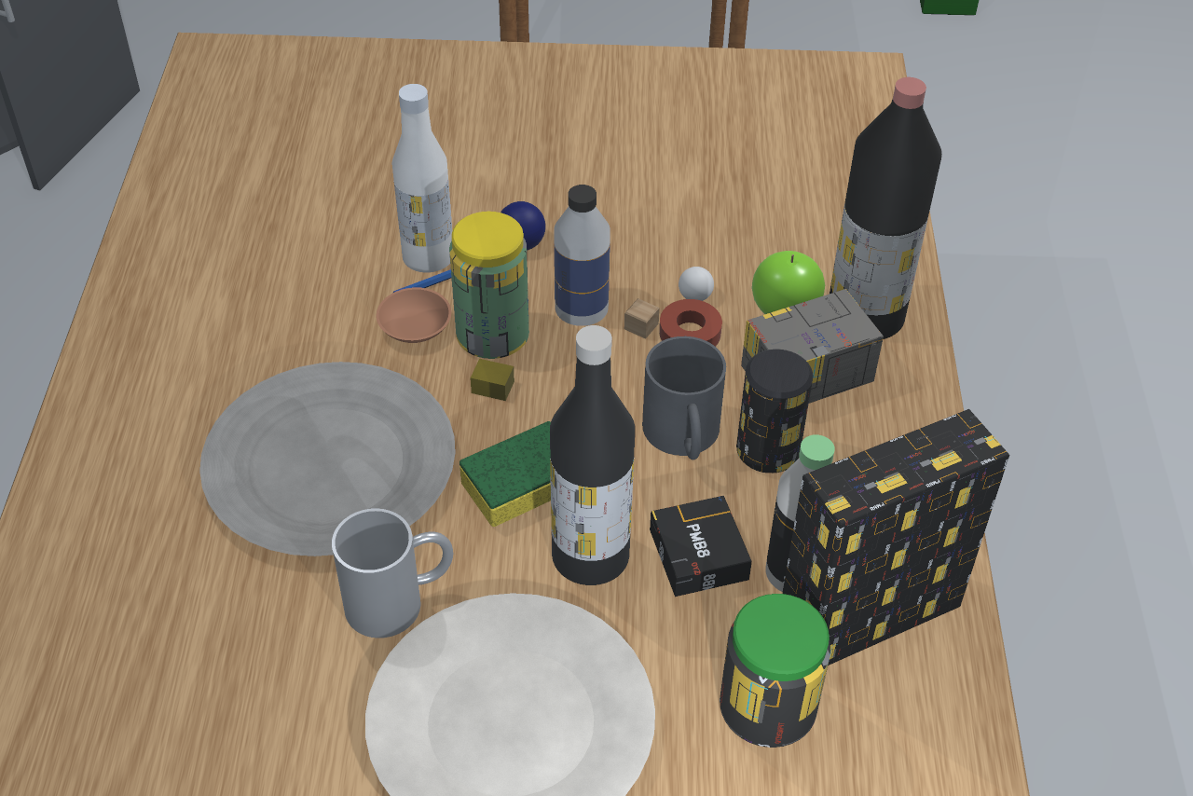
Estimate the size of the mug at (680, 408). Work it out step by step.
Physical size ≈ 12.2 cm
Edges: (676, 455), (688, 336)
Size in pixels = sqrt((688 - 676)^2 + (455 - 336)^2) = 120 px
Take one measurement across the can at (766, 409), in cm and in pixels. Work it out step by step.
Physical size ≈ 6.4 cm
Edges: (741, 406), (806, 415)
Size in pixels = sqrt((806 - 741)^2 + (415 - 406)^2) = 66 px
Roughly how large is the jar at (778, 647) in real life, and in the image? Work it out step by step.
Physical size ≈ 13.9 cm
Edges: (764, 745), (786, 595)
Size in pixels = sqrt((786 - 764)^2 + (745 - 595)^2) = 152 px
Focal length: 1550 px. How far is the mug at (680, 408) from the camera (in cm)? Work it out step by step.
Distance = focal length * physical size / size in pixels = 1550 * 12.2 / 120 = 157.6 cm
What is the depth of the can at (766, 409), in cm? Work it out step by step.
Distance = focal length * physical size / size in pixels = 1550 * 6.4 / 66 = 150.3 cm
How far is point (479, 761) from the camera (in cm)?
135.5
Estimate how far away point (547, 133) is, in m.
1.950
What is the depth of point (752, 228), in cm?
183.4
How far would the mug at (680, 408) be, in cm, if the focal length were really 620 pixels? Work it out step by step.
Distance = focal length * physical size / size in pixels = 620 * 12.2 / 120 = 63.0 cm
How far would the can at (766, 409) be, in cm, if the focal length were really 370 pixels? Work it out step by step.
Distance = focal length * physical size / size in pixels = 370 * 6.4 / 66 = 35.9 cm
